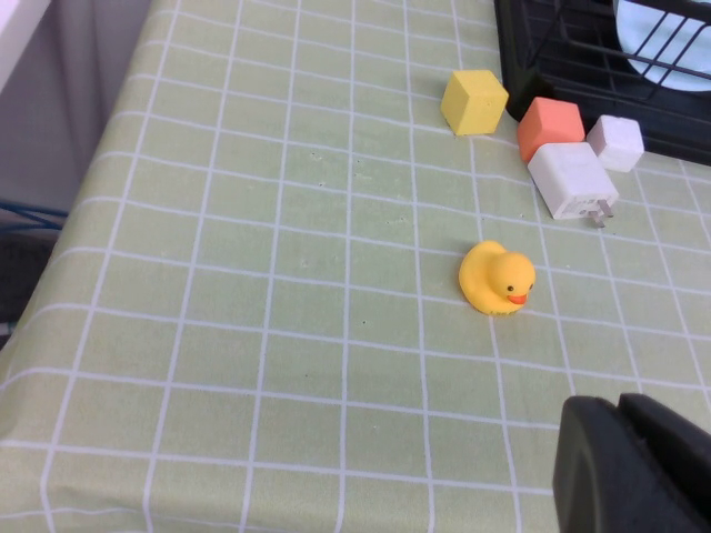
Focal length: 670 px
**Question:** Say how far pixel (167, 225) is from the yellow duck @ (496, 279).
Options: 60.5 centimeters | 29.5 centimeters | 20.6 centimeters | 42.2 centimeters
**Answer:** 20.6 centimeters

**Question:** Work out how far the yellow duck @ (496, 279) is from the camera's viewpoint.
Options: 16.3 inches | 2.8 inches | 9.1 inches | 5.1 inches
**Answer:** 16.3 inches

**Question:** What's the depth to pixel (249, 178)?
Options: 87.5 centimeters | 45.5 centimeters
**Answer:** 45.5 centimeters

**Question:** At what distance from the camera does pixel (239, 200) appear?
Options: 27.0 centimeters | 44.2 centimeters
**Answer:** 44.2 centimeters

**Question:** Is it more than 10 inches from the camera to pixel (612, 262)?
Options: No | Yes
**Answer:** Yes

